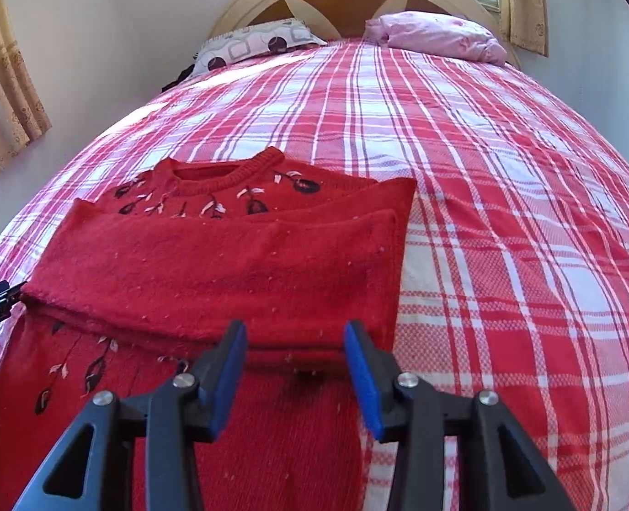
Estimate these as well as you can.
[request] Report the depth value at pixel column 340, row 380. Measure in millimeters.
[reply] 121 mm
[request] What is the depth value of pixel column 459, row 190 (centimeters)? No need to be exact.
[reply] 22 cm
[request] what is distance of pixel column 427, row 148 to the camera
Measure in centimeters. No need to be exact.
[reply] 28 cm
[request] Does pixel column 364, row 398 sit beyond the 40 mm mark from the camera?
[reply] Yep
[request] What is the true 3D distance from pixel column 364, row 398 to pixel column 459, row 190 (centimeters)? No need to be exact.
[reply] 21 cm
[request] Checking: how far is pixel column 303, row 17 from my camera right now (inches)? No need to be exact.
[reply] 42 in
